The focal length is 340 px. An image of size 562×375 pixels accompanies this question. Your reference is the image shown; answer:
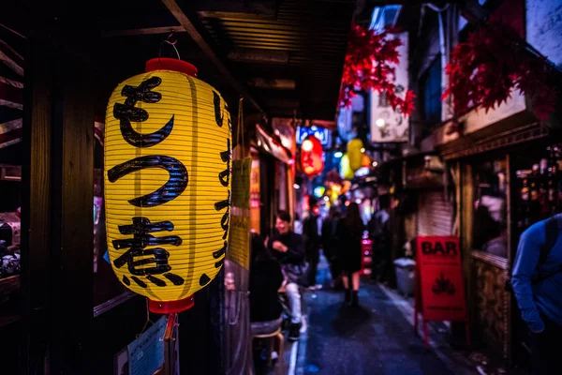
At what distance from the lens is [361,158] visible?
11453mm

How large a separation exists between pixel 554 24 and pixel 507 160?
2.50 metres

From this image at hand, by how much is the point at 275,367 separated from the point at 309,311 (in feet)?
11.4

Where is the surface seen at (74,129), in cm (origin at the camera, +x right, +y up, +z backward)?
(-161, 45, -264)

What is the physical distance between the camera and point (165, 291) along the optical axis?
244cm

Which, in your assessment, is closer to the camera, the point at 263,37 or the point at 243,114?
the point at 263,37

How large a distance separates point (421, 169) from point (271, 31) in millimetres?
8602

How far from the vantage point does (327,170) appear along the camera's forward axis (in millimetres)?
52812

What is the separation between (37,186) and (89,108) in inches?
32.7

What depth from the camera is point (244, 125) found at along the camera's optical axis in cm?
607

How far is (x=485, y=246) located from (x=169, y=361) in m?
7.73

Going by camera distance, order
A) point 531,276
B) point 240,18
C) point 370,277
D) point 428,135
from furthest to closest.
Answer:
1. point 370,277
2. point 428,135
3. point 531,276
4. point 240,18

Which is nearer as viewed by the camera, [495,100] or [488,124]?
[495,100]

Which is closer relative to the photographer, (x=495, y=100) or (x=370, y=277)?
(x=495, y=100)

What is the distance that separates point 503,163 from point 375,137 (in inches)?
186

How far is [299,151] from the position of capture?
11664 millimetres

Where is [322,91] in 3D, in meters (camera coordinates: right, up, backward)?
(0.70, 1.62, -5.70)

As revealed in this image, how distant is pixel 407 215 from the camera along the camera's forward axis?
572 inches

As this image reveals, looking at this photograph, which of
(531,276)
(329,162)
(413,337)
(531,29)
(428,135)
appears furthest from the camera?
(329,162)

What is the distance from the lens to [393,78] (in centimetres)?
1080

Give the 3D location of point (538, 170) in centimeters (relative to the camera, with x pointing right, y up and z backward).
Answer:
(464, 31, -610)

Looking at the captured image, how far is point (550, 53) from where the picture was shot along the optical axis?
5.70 metres

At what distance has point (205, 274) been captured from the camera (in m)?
2.59
